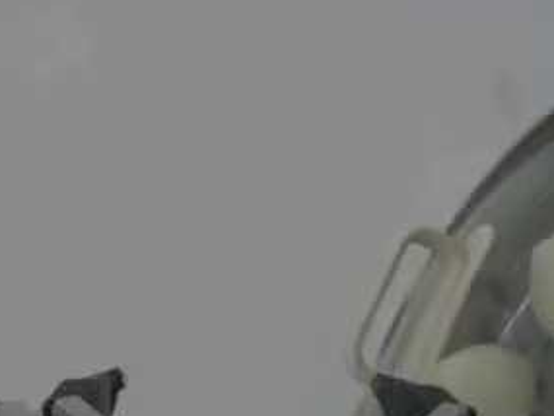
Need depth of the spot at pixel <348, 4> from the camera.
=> 747 mm
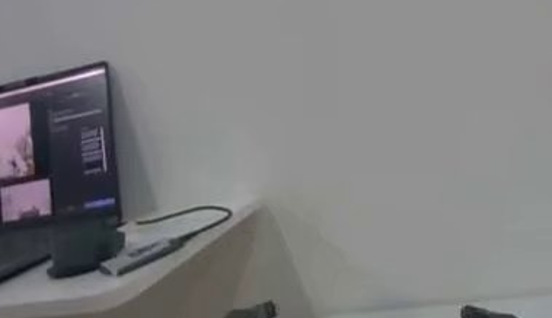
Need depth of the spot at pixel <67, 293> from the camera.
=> 463 mm
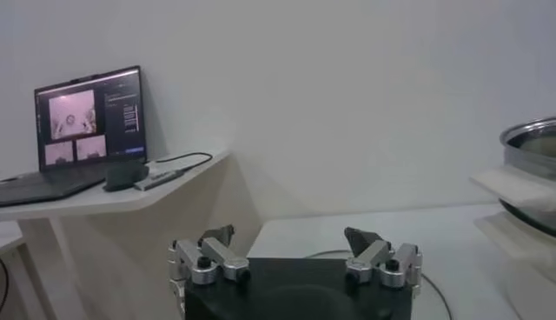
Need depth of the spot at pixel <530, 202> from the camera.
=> 246 mm
